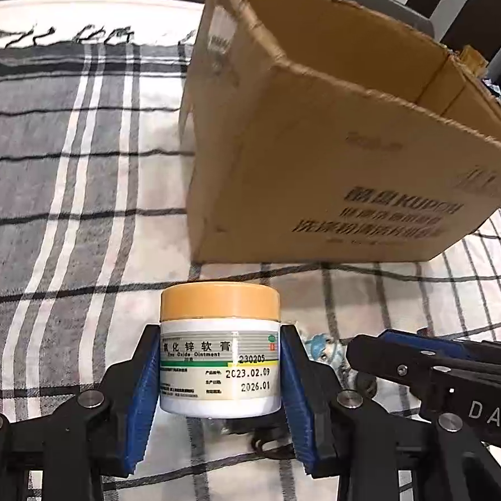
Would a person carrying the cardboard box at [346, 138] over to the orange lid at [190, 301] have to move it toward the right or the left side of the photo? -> left
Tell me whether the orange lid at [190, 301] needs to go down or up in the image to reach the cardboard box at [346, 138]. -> up
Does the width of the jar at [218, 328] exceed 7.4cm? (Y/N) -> N
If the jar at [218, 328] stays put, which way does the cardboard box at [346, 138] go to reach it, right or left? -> left
